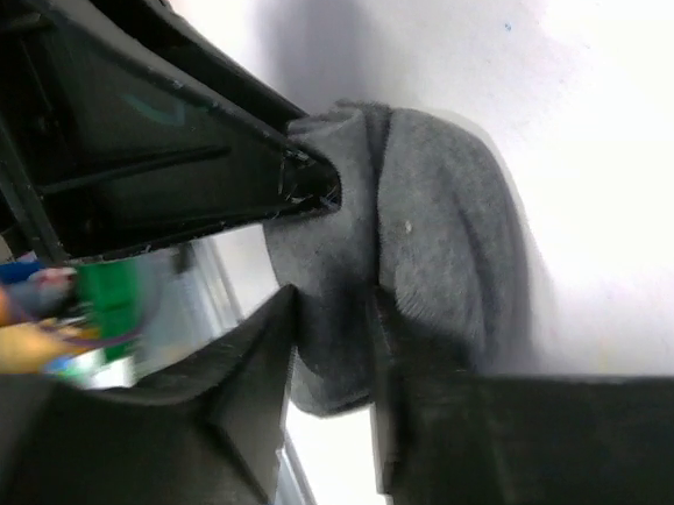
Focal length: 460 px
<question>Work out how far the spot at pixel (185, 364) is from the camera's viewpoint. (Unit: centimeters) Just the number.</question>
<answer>8.4</answer>
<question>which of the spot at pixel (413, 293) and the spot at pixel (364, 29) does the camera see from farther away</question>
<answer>spot at pixel (364, 29)</answer>
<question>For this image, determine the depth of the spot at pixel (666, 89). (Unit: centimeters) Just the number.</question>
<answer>7.4</answer>
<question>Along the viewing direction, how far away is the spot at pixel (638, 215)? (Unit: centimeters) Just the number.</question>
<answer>8.2</answer>
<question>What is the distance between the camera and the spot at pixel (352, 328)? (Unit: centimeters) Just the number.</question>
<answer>13.9</answer>
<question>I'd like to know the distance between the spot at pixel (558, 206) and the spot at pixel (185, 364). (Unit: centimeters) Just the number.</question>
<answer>8.1</answer>
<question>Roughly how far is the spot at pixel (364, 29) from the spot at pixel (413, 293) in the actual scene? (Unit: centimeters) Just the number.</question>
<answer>8.2</answer>
